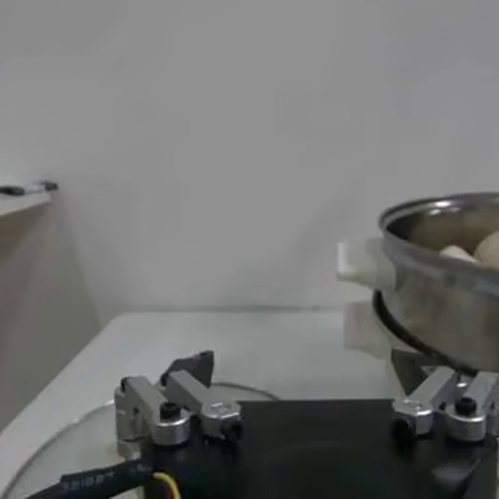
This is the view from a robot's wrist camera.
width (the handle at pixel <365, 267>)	4.2 cm.
